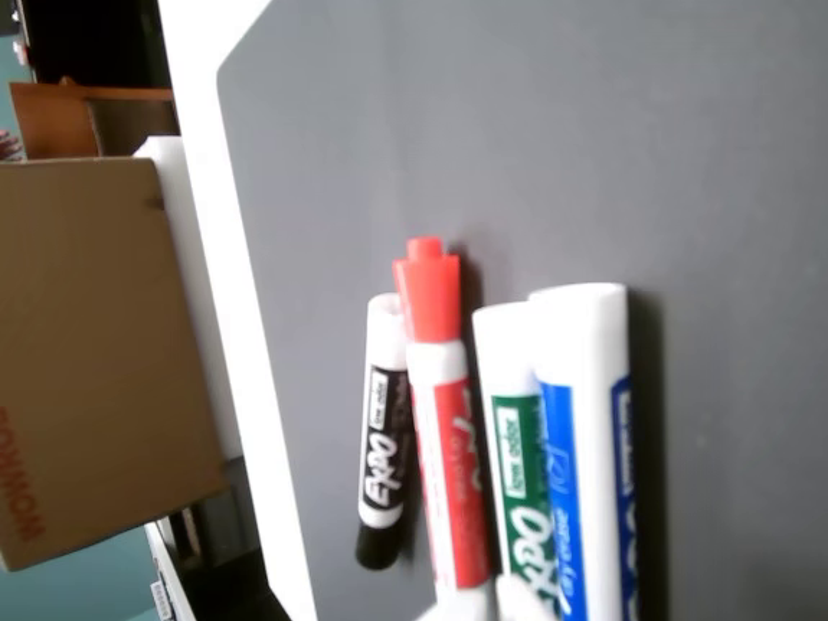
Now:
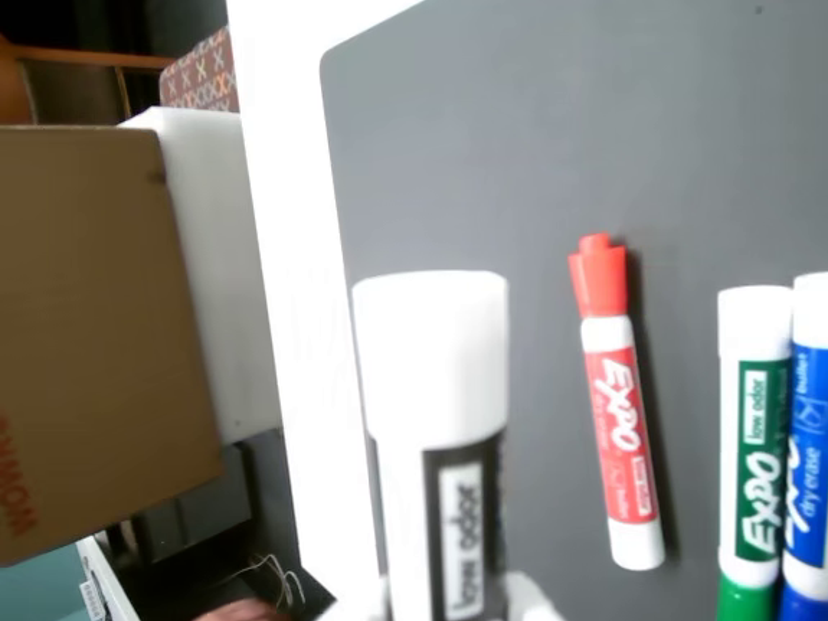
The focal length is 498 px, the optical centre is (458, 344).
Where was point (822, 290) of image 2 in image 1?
[552, 310]
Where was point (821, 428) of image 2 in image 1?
[565, 485]
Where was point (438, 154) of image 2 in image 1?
[296, 166]
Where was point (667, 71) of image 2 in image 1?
[434, 54]
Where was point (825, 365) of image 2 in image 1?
[560, 405]
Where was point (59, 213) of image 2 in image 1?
[60, 241]
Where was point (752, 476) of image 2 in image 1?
[519, 536]
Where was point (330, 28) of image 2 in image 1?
[221, 45]
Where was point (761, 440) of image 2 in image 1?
[522, 493]
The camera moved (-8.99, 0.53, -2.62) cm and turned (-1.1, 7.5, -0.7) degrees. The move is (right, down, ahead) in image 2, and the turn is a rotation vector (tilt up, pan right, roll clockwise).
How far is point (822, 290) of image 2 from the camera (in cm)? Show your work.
In image 1: (552, 310)
Lens distortion: small
Corrected for the turn = (552, 310) rotated by (1.1, -7.5, 0.7) degrees = (486, 302)
Shift in x = 486 - 822 = -336 px
Pixels from centre = 486 - 458 = 28 px
Depth = (focal length · move right - pixels from centre · move ahead) / shift = (498 · (-8.99) - 28 · (-2.62)) / (-336) = (-4477.02 - (-73.36)) / (-336) = -4403.66 / (-336) = 13.1 cm
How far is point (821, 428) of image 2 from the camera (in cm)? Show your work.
In image 1: (565, 485)
Lens distortion: small
Corrected for the turn = (565, 485) rotated by (1.1, -7.5, 0.7) degrees = (496, 473)
Shift in x = 496 - 821 = -325 px
Pixels from centre = 496 - 458 = 38 px
Depth = (focal length · move right - pixels from centre · move ahead) / shift = (498 · (-8.99) - 38 · (-2.62)) / (-325) = (-4477.02 - (-99.56)) / (-325) = -4377.46 / (-325) = 13.5 cm
